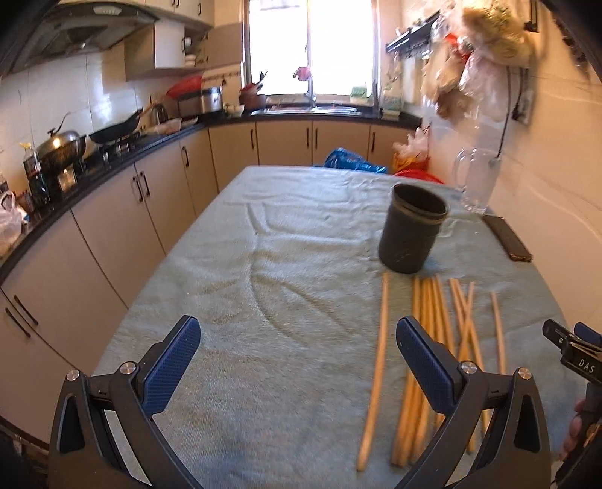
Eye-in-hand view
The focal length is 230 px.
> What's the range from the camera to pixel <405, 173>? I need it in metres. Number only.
0.916
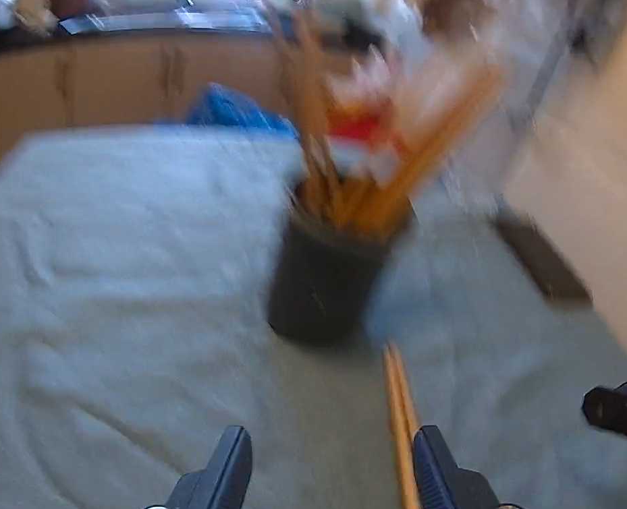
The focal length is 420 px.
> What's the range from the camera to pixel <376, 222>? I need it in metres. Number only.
0.256
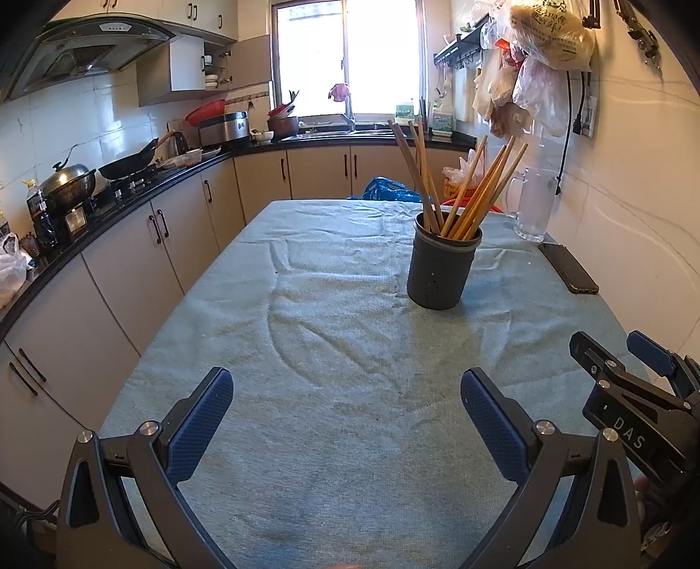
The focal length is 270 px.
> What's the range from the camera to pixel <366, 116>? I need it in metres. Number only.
1.690
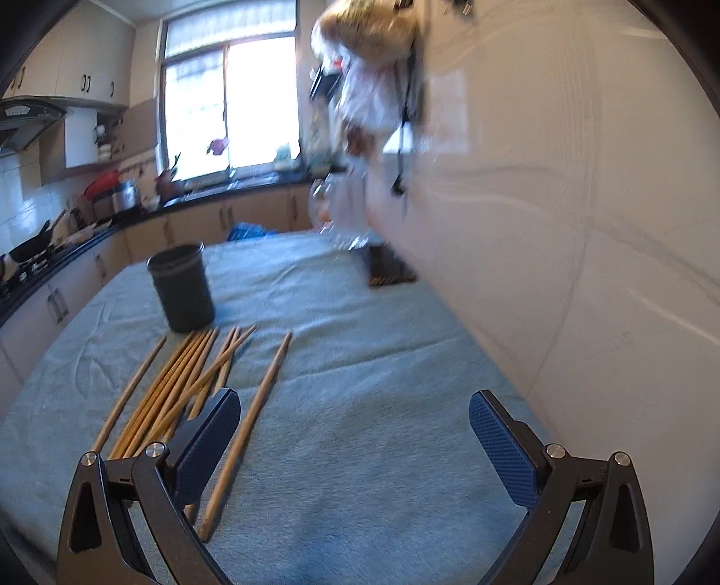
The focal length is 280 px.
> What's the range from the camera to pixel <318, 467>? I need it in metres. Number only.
0.175
